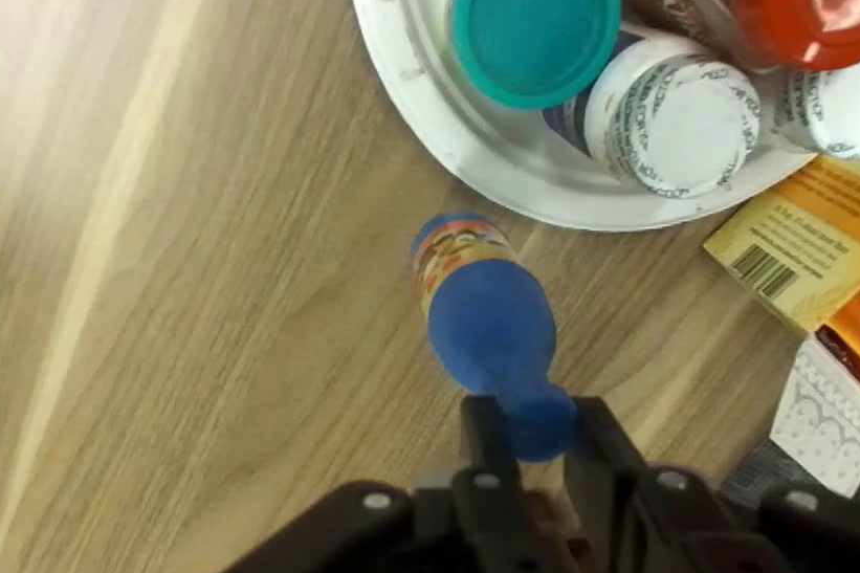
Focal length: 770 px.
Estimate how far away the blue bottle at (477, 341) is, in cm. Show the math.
Real span ~ 3.2 cm
Opposite edges: (434, 352), (554, 323)
Span in the image = sqrt((554 - 434)**2 + (352 - 323)**2) = 123 px
Distance = focal length * real span / span in the image = 770 * 3.2 / 123 = 20.0 cm
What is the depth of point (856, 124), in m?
0.22
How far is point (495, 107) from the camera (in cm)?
28.2
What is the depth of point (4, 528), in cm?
36.4
